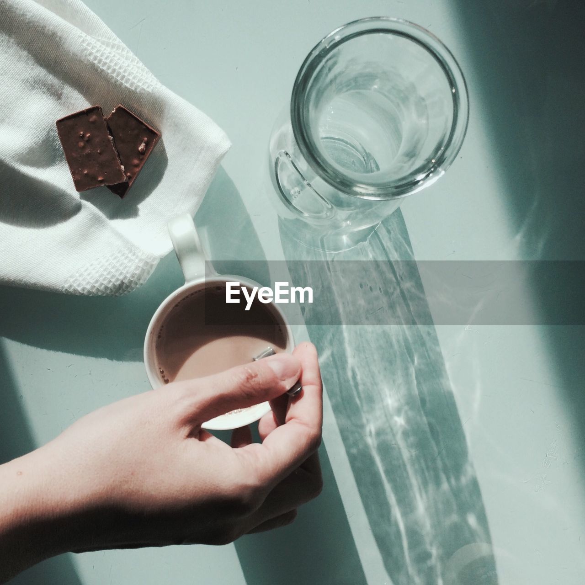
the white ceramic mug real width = 2.7 inches.
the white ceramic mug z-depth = 16.3 inches.
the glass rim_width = 3.4 inches.
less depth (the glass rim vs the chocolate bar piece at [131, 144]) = The glass rim.
